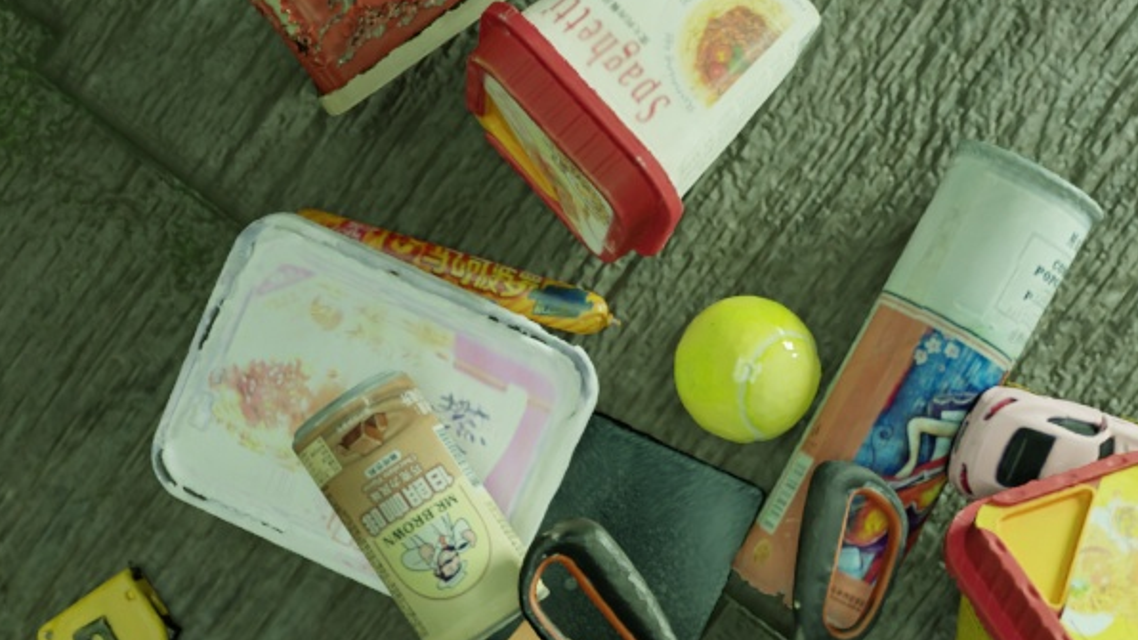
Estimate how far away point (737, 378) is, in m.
0.750
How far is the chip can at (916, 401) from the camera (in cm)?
77.7
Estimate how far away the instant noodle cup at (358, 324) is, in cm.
79.6
